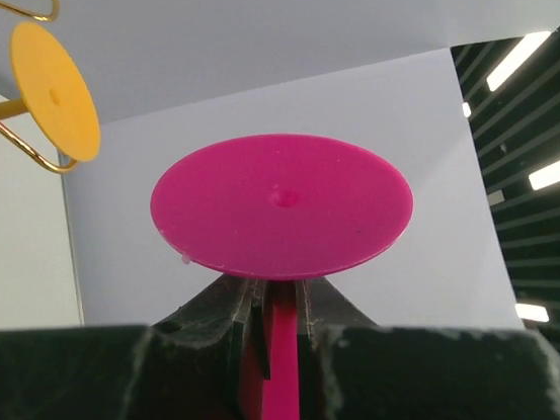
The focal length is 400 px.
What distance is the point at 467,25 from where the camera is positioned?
87.5cm

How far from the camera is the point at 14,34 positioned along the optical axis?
0.192m

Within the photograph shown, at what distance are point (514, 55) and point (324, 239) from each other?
3.048 meters

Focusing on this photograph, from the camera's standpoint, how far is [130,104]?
0.903 meters

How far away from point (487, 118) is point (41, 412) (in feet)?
11.098

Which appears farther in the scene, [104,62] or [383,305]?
[383,305]

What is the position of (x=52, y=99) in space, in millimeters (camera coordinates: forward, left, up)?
(217, 123, 59)

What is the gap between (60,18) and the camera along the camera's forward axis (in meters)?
0.623

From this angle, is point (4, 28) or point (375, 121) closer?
point (4, 28)

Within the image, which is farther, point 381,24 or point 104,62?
point 381,24

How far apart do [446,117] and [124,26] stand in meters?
0.712

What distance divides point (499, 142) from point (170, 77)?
8.905 feet

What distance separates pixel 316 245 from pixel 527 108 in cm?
296.1

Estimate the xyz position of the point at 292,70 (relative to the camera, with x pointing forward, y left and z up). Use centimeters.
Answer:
(91.1, -2.9, 32.2)

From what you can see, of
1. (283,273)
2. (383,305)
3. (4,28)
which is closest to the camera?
(283,273)

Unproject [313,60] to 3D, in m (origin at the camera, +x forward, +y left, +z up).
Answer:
(0.886, -0.076, 0.337)

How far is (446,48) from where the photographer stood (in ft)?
3.113

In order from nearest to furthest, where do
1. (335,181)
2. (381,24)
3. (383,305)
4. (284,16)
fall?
(335,181) → (284,16) → (381,24) → (383,305)

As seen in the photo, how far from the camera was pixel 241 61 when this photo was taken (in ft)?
2.738

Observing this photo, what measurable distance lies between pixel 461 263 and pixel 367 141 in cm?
35.6

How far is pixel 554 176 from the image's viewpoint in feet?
7.462

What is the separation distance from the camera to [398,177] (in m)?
0.121

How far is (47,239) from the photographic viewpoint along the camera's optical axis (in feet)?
2.509
